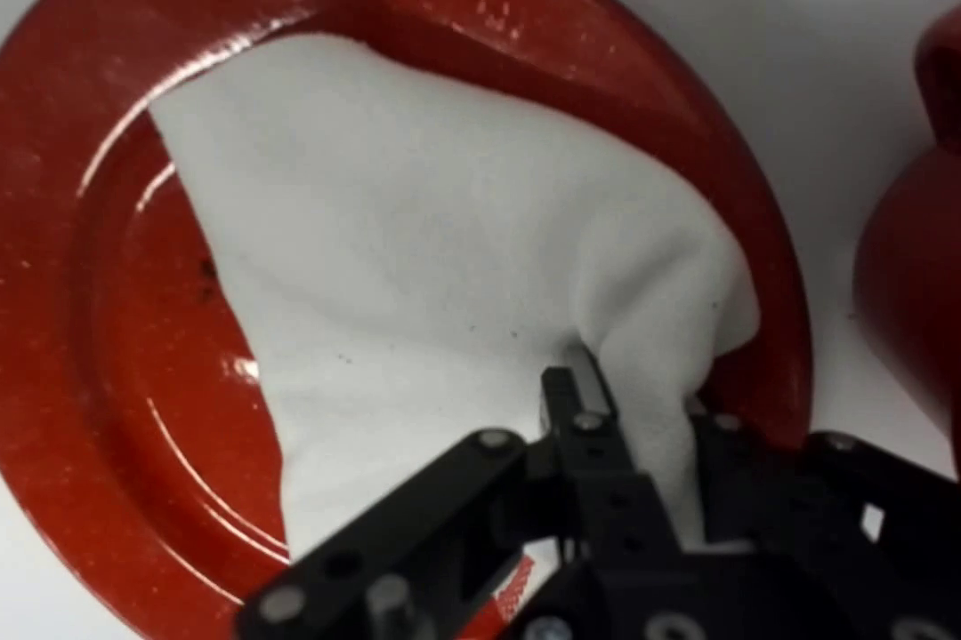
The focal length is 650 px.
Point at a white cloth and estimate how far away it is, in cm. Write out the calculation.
Pixel: (449, 234)
Edge pixels: (228, 297), (750, 280)
Size in the image = √((750 − 228)² + (297 − 280)²) = 522 px
Actual size ≈ 14.6 cm
Distance = focal length × actual size / size in the image = 650 × 14.6 / 522 = 18.2 cm
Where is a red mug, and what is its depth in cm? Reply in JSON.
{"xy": [960, 259], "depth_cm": 12.4}
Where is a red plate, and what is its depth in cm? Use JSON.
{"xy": [101, 345], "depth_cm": 21.7}
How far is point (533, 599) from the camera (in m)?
0.089
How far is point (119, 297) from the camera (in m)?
0.212
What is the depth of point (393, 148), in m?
0.166
